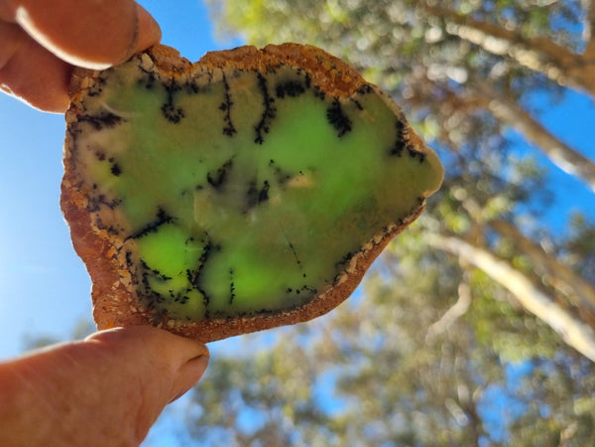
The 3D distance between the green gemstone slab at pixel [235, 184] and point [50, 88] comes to 4 centimeters.
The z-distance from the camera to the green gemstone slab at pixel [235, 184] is 17 centimeters.
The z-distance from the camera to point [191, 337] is 17 centimeters.
